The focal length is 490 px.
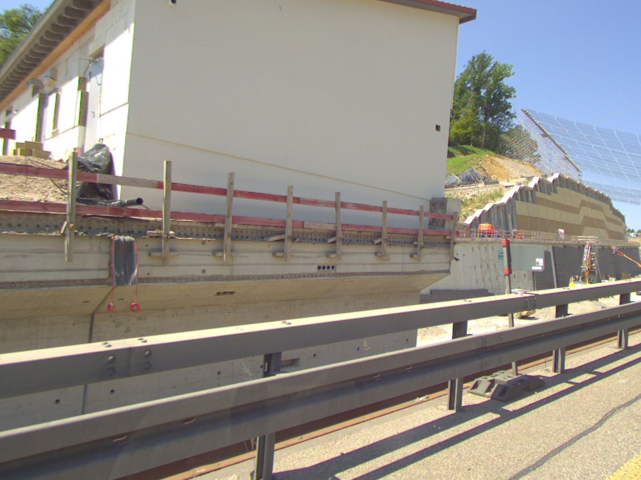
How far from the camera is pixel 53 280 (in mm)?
7952

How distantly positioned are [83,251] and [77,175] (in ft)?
4.02

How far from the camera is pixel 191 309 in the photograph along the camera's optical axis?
10672mm

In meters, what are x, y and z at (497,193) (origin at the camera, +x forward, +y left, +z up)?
(77.88, -28.88, 7.23)

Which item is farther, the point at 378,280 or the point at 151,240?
the point at 378,280

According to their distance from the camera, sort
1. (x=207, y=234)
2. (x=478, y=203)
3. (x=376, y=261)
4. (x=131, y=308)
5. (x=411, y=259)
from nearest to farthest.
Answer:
(x=131, y=308) → (x=207, y=234) → (x=376, y=261) → (x=411, y=259) → (x=478, y=203)

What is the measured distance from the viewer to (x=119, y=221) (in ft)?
28.2

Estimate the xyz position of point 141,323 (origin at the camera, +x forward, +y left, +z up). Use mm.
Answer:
(9999, 3626, -1632)

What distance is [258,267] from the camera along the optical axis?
10446mm

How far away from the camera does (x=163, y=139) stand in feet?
31.3

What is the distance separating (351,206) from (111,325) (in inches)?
232

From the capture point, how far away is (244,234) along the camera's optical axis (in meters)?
10.2

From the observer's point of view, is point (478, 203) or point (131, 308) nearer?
point (131, 308)

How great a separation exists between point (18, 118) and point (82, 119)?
816 cm

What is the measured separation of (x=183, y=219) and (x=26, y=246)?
8.47ft

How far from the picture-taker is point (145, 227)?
889 centimetres

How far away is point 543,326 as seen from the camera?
40788 millimetres

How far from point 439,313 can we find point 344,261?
4109cm

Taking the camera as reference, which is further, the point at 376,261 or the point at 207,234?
the point at 376,261

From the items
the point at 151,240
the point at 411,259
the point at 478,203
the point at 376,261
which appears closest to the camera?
the point at 151,240

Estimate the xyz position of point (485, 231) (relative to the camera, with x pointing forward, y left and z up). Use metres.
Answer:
(61.91, -21.35, 1.01)

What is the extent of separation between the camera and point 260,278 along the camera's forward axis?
1050cm

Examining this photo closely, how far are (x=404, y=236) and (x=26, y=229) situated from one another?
356 inches
